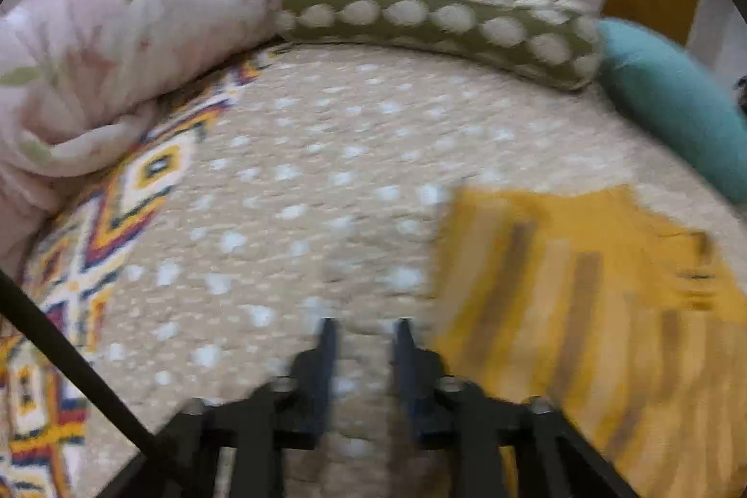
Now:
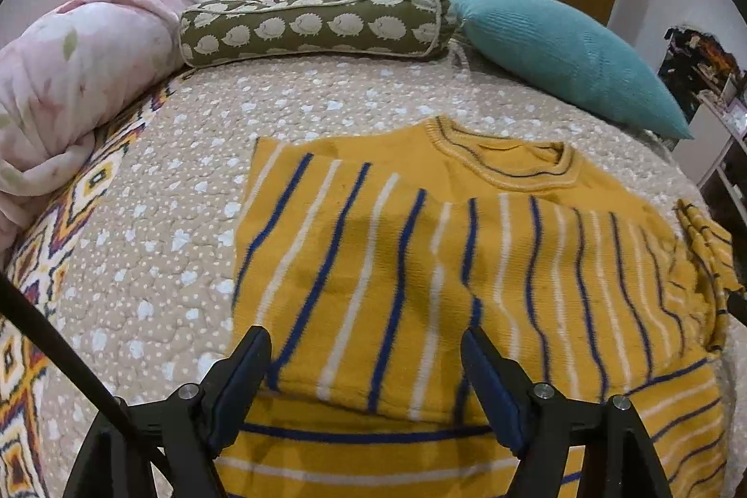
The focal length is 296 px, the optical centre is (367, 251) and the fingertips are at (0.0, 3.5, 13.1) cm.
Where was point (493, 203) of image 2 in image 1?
[690, 322]
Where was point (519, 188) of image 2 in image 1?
[684, 291]
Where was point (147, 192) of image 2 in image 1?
[243, 211]
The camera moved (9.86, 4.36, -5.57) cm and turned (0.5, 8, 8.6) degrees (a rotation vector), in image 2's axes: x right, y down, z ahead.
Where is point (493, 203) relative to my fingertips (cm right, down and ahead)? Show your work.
In image 1: (690, 322)
Lens distortion: too large to triangulate
Depth ≈ 16.6 cm
Right of the camera ≈ 7.6 cm
Down from the camera ≈ -2.9 cm
Offset = (right, down, depth) − fingertips = (7.6, -2.9, 16.6) − (0.0, 3.5, 13.1) = (7.6, -6.4, 3.5) cm
If I closed now, would that point be between the fingertips? no
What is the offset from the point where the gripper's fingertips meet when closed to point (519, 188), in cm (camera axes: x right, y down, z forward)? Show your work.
In image 1: (684, 291)
Lens distortion: too large to triangulate
Depth ≈ 19.8 cm
Right of the camera ≈ 11.5 cm
Down from the camera ≈ -4.8 cm
Offset = (right, down, depth) − fingertips = (11.5, -4.8, 19.8) − (0.0, 3.5, 13.1) = (11.5, -8.3, 6.7) cm
If I closed now, would that point be between the fingertips? no
